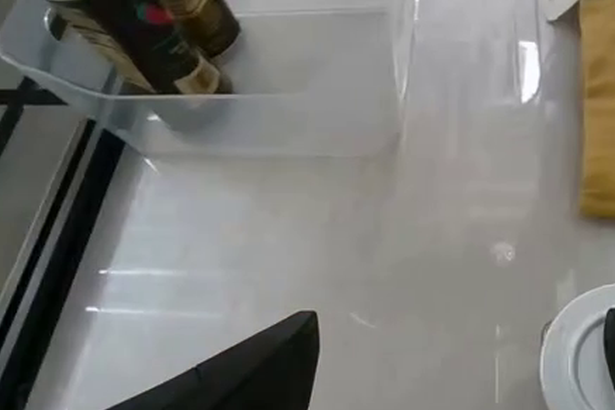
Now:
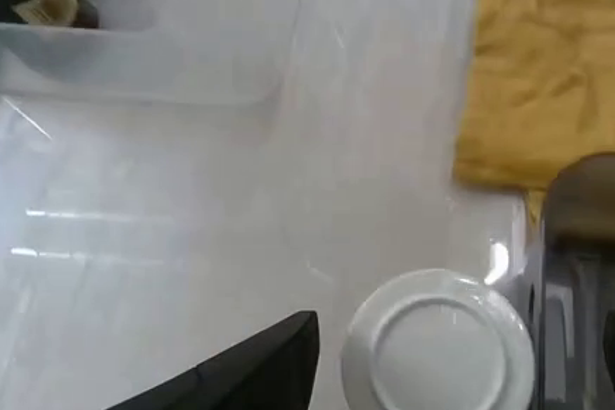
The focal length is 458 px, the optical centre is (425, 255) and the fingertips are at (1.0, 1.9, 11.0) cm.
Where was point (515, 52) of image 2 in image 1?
out of view
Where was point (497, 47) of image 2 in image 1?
[609, 89]
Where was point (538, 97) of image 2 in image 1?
out of view
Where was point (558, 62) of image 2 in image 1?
out of view
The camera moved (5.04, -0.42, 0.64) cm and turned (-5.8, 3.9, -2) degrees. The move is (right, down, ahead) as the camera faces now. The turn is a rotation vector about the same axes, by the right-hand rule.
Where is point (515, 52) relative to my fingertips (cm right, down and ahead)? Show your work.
In image 1: out of view, so can't triangulate
Estimated depth ≈ 23.8 cm
Right of the camera = (x - centre x) × depth / focal length = (515 - 425) × 23.8 / 458 = 4.7 cm
Down from the camera = (y - centre y) × depth / focal length = (52 - 255) × 23.8 / 458 = -10.5 cm
Offset = (right, down, depth) - fingertips = (4.7, -10.5, 23.8) - (1.0, 1.9, 11.0) = (3.7, -12.4, 12.8) cm
Would the fingertips close on that exact spot? no
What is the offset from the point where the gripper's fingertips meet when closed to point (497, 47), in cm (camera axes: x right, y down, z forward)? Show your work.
In image 1: (609, 89)
Lens distortion: small
Without the rotation = (609, 89) rotated by (5.8, -3.9, 2) degrees = (587, 46)
Shift in x = 587 - 497 = 90 px
Pixels from centre = 587 - 425 = 162 px
Depth = (focal length × move right - pixels from centre × move ahead) / shift = (458 × 5.04 - 162 × 0.64) / 90 = (2308.32 - 103.68) / 90 = 2204.64 / 90 = 24.5 cm
Right of the camera = (x - centre x) × depth / focal length = (497 - 425) × 24.5 / 458 = 3.9 cm
Down from the camera = (y - centre y) × depth / focal length = (47 - 255) × 24.5 / 458 = -11.1 cm
Offset = (right, down, depth) - fingertips = (3.9, -11.1, 24.5) - (1.0, 1.9, 11.0) = (2.9, -13.0, 13.5) cm
Would the fingertips close on that exact spot? no
